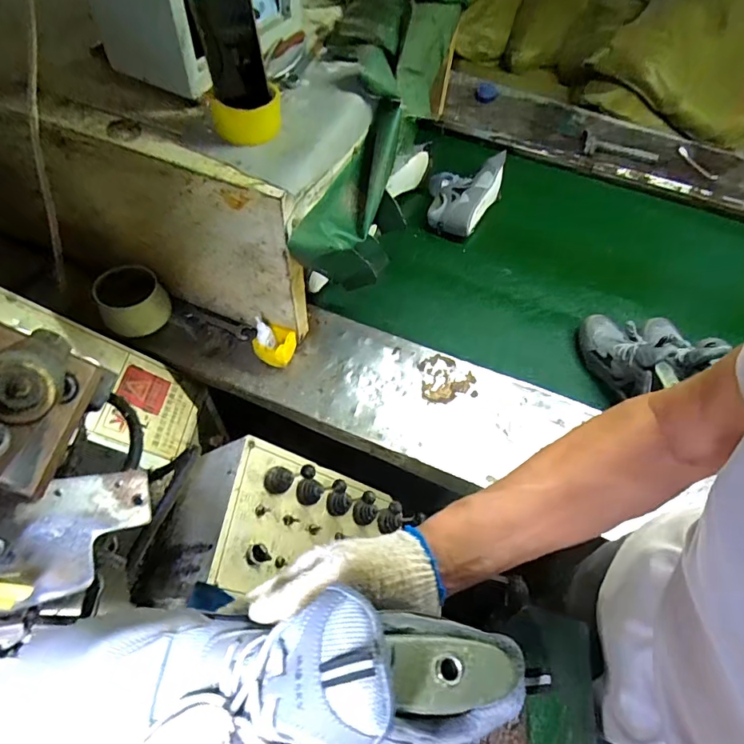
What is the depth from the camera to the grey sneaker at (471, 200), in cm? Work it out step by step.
Edge pixels: (504, 150), (430, 228)
Physical size across the line of sight ≈ 26.5 cm
Apparent size = √((504 - 430)² + (228 - 150)²) = 108 px
Focal length ≈ 480 px
Depth = focal length × physical size / apparent size = 480 × 26.5 / 108 = 117.8 cm
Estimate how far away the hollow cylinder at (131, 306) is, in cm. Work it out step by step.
Edge pixels: (94, 302), (171, 302)
Physical size across the line of sight ≈ 14.4 cm
Apparent size = 171 - 94 = 77 px
Depth = focal length × physical size / apparent size = 480 × 14.4 / 77 = 89.8 cm
